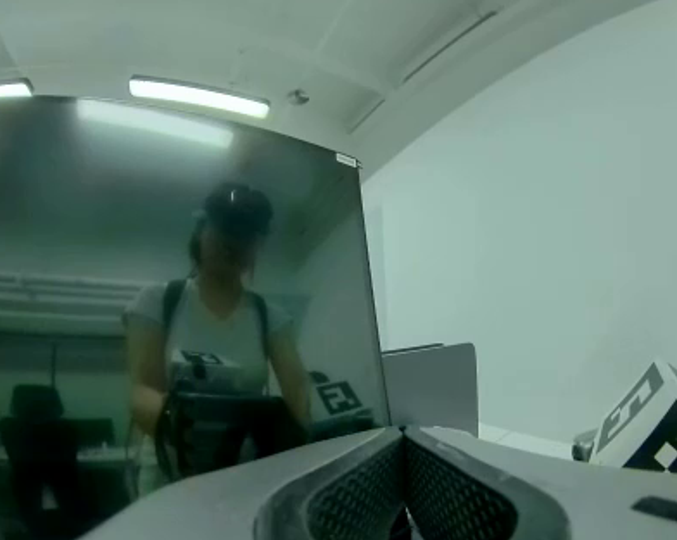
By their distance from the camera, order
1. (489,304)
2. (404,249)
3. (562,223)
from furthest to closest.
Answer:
(404,249) → (489,304) → (562,223)

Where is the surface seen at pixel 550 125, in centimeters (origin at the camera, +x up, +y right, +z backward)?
(81.2, 105.1, -100.7)

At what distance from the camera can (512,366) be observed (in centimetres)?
109.0

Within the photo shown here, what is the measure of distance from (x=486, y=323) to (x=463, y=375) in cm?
106.5

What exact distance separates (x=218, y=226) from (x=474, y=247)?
4.977ft

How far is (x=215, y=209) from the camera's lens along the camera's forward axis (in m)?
0.17

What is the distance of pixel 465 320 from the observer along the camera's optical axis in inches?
55.39

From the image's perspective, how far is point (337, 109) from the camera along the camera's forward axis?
3.16m

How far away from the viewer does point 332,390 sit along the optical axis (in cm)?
16.9

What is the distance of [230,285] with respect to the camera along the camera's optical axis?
0.16 meters

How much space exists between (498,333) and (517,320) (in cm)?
14.0

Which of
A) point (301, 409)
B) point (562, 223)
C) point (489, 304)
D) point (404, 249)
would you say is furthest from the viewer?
point (404, 249)

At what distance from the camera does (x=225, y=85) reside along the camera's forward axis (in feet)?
8.52

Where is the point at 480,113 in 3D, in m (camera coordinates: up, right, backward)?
(1.065, 0.872, -1.426)

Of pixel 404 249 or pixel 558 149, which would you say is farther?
pixel 404 249

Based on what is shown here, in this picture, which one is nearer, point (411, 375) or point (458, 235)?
point (411, 375)

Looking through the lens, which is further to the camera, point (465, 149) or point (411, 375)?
point (465, 149)

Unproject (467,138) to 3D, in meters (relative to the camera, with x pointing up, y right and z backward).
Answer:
(0.901, 0.811, -1.518)

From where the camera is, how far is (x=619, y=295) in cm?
68.2

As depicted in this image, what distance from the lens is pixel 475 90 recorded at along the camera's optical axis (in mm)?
1715

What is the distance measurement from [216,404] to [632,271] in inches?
52.67

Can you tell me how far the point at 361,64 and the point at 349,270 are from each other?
9.845ft

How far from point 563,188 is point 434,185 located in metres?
0.92
